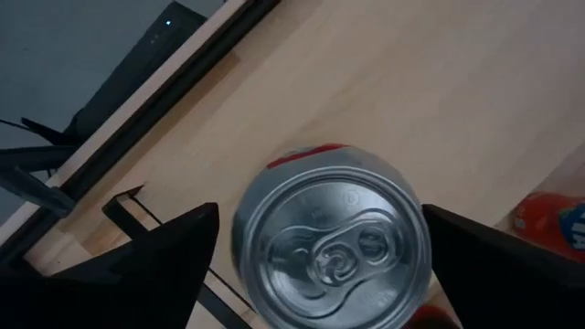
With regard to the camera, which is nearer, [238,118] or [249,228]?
[249,228]

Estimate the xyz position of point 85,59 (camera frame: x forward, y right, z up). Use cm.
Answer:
(111.6, -79.7, 41.1)

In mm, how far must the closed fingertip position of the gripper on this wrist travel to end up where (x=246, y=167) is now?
101

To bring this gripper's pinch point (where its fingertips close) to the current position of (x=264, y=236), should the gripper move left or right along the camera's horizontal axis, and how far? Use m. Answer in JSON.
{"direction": "left", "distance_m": 0.020}

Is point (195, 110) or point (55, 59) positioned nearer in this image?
point (195, 110)

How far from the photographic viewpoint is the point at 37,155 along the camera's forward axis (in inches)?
13.87

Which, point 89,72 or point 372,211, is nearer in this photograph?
point 372,211

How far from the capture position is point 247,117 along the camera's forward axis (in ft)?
0.642

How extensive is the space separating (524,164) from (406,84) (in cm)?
10.2

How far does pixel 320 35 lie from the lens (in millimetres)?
192

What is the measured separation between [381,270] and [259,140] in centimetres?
12.7

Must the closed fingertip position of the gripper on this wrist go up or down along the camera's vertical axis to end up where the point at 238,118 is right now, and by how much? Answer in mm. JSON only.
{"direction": "up", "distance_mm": 52}

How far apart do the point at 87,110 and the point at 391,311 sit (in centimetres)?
77.4

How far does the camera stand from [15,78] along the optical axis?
3.671 ft

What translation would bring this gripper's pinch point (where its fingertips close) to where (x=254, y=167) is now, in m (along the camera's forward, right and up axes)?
(0.090, -0.037, 0.019)

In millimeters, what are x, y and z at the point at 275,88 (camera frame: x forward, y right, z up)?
(194, -12, 52)

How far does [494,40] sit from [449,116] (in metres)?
0.058

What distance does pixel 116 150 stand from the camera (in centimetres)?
32.7

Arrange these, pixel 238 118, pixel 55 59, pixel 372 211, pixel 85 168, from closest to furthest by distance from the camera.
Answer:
pixel 372 211, pixel 238 118, pixel 85 168, pixel 55 59

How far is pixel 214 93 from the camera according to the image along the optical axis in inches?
13.28

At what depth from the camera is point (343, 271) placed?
0.093 metres

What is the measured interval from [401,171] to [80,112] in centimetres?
73.6

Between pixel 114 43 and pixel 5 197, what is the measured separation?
74.3 cm

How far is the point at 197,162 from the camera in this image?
0.198m

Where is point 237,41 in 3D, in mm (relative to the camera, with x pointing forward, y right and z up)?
(328, -64, 140)

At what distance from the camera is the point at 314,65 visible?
0.636ft

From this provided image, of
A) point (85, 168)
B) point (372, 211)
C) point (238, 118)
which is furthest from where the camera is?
point (85, 168)
